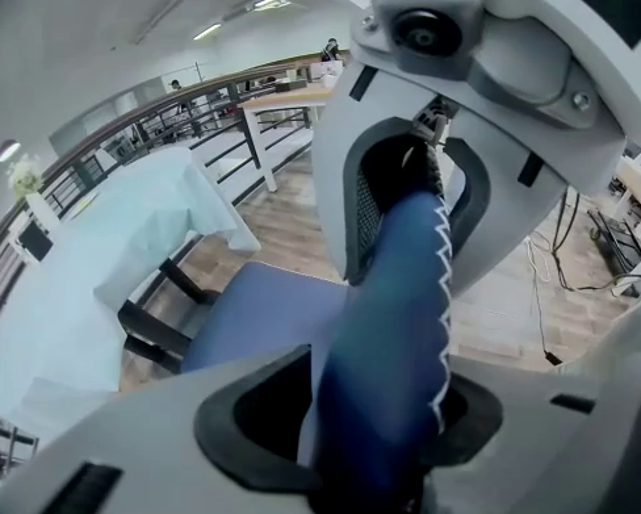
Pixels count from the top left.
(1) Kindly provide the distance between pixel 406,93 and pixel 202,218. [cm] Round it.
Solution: approx. 45 centimetres
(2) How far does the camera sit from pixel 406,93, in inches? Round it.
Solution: approx. 3 inches
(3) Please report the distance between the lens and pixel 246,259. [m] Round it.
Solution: approx. 1.23 metres
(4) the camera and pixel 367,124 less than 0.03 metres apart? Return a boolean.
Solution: false
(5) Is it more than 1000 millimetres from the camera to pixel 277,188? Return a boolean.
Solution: true
